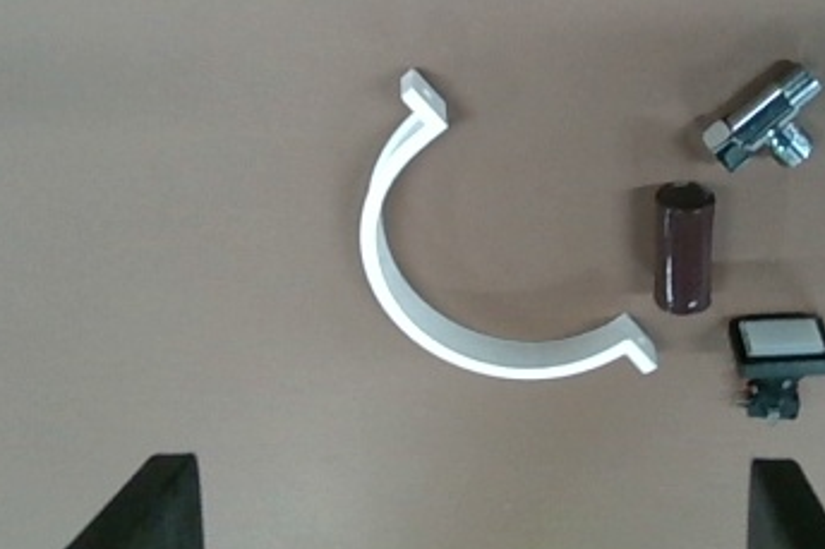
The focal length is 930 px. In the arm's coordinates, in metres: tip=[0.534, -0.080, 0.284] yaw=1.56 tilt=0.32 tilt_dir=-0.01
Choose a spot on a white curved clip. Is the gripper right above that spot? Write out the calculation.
White curved clip: pixel (485, 353)
Going straight down, the gripper lands at: (507, 44)
Offset right in the picture ≈ -0.017 m
Offset up in the picture ≈ -0.166 m
Picture right, in the arm's axes = (cos(yaw), sin(yaw)) = (cos(1.56), sin(1.56)) = (0.011, 1.000)
Picture up, in the arm's axes = (-sin(yaw), cos(yaw)) = (-1.000, 0.011)
Move = offset right × picture right + offset up × picture up = -0.017 × (0.011, 1.000) + (-0.166) × (-1.000, 0.011) = (0.166, -0.019) m
New position = tip + move = (0.534, -0.080) + (0.166, -0.019) = (0.700, -0.099) m
Length of the move = √(0.166² + (-0.019)²) = 0.167 m
Lined up (within 0.02 m)? 0.167 ≥ 0.02, so no
